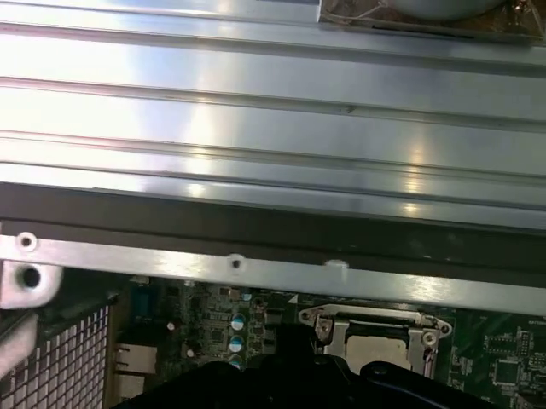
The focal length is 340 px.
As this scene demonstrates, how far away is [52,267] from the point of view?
0.081 m

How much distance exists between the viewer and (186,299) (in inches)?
9.18

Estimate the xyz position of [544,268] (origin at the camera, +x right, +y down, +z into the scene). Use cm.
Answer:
(6.3, 1.4, 7.7)

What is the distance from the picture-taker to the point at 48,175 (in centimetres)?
24.6

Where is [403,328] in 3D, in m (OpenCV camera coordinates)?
(0.089, 0.080, 0.226)

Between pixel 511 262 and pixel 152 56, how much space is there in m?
0.247

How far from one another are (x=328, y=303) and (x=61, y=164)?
217 mm

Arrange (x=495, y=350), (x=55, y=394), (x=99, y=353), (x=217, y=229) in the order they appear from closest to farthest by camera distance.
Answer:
(x=217, y=229), (x=55, y=394), (x=99, y=353), (x=495, y=350)

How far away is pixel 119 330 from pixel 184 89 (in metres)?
0.167

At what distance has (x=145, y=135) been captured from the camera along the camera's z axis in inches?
9.56

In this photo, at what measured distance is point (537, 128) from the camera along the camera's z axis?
241mm

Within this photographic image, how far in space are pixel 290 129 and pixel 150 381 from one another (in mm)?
193

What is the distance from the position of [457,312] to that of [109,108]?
283mm

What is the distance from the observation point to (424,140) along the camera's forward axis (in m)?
0.245

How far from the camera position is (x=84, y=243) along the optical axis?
0.261 ft

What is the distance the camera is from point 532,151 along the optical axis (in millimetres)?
242

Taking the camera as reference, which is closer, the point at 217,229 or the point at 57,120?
the point at 217,229

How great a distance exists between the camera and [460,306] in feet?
0.257

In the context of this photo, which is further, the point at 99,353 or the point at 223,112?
the point at 223,112

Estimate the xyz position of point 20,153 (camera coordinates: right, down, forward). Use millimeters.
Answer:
(-185, -41, 246)

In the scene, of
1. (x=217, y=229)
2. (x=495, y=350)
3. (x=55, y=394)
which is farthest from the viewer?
(x=495, y=350)

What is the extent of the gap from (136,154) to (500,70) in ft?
0.886

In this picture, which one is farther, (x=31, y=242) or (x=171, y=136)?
(x=171, y=136)
